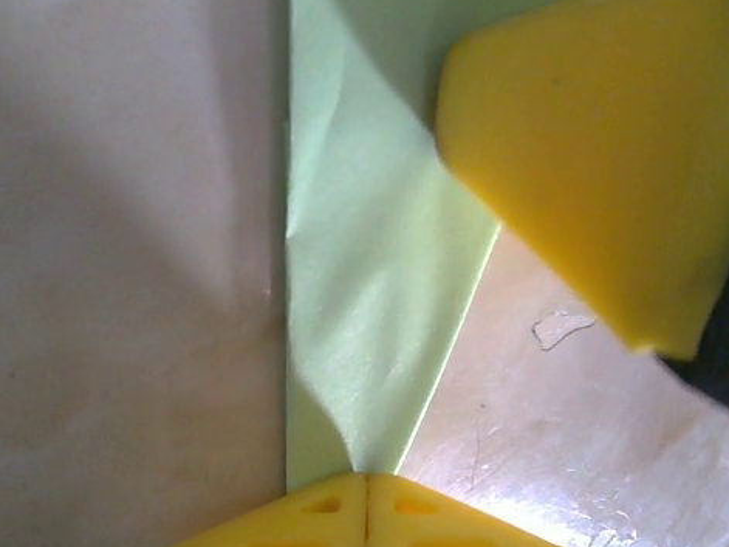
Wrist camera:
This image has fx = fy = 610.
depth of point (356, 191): 7 cm.
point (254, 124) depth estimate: 7 cm.
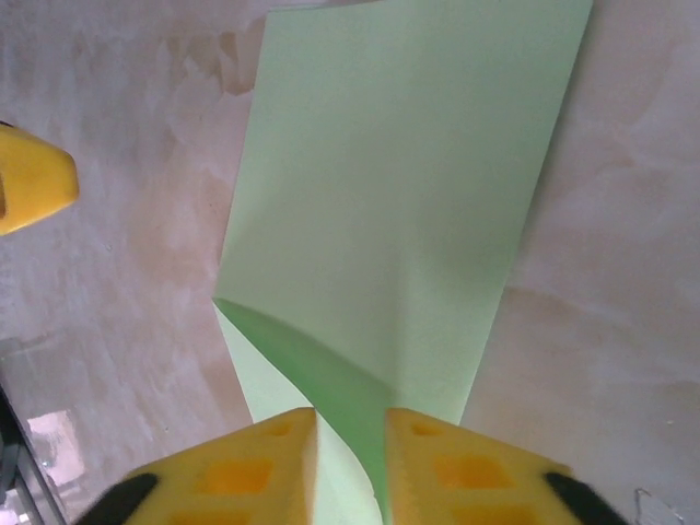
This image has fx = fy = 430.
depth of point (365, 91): 12 cm.
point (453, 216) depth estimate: 10 cm.
